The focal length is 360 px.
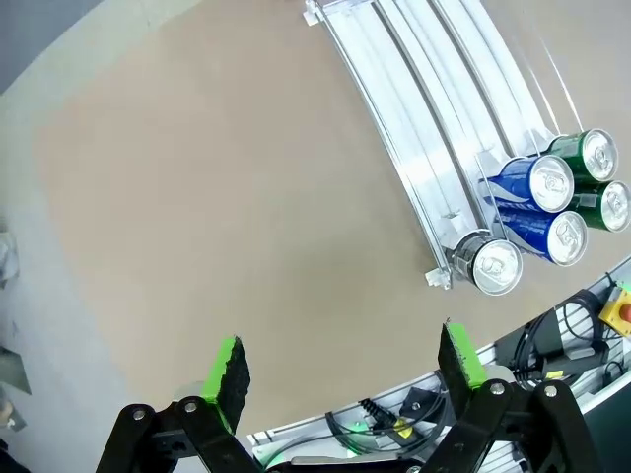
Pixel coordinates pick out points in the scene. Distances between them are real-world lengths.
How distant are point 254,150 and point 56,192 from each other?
1.093ft

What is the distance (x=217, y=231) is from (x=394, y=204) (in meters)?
0.22

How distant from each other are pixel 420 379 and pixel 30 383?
221.7 cm

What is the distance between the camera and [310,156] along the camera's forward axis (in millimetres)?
420

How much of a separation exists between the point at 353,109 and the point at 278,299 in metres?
0.25

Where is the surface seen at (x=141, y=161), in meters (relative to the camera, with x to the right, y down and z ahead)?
(-0.234, -0.106, 0.436)

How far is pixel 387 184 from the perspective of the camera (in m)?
0.42

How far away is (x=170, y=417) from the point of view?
0.10 meters

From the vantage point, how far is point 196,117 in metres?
0.42

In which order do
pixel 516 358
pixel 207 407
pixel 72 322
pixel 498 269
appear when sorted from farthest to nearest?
1. pixel 72 322
2. pixel 516 358
3. pixel 498 269
4. pixel 207 407

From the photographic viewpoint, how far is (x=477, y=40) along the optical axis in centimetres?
38.1

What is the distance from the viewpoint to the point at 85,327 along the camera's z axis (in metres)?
1.42

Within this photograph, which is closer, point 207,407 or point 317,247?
point 207,407

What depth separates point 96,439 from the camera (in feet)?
5.01

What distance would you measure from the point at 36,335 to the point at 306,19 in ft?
6.50

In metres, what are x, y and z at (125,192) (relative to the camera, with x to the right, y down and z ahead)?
(-0.261, -0.065, 0.443)

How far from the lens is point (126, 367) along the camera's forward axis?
1.574 ft

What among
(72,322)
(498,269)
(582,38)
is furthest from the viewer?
(72,322)

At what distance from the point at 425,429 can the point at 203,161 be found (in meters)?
0.60

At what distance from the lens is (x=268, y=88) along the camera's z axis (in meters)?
0.41

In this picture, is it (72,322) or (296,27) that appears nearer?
(296,27)

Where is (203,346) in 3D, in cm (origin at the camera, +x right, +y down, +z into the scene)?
(-15.3, 14.7, 46.2)

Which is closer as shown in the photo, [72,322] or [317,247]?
[317,247]
